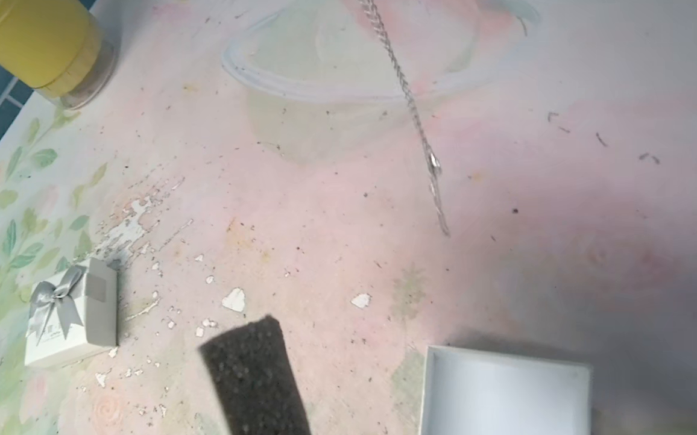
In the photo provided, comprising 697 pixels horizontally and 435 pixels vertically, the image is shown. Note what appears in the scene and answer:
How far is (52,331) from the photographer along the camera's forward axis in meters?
0.30

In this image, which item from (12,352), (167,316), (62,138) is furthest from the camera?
(62,138)

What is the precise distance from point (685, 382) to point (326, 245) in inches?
7.88

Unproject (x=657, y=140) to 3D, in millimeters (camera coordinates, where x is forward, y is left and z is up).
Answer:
(272, -169, 38)

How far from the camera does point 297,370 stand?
26.9 cm

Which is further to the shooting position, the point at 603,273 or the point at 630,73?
the point at 630,73

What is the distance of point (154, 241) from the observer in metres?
0.35

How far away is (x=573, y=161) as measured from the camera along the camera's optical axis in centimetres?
27.9

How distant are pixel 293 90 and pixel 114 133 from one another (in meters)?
0.22

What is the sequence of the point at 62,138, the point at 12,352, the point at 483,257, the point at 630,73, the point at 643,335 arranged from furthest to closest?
1. the point at 62,138
2. the point at 12,352
3. the point at 630,73
4. the point at 483,257
5. the point at 643,335

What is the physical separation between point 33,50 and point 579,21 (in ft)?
1.61

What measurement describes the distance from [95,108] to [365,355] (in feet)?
1.41

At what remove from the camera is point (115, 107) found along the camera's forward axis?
17.67 inches

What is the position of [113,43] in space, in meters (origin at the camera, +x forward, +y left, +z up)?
(0.501, 0.304, 0.210)

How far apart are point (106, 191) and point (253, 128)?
17.9cm

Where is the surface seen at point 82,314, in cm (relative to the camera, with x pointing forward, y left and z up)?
(29.6, 21.9, -7.4)

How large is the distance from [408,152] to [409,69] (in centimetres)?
7.0

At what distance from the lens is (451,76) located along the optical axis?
1.080 feet

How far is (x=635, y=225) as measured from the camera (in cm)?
25.6

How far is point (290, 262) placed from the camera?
0.995 ft

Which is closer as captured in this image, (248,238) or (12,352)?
(248,238)

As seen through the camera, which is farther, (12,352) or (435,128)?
(12,352)

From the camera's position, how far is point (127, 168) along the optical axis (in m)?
0.40
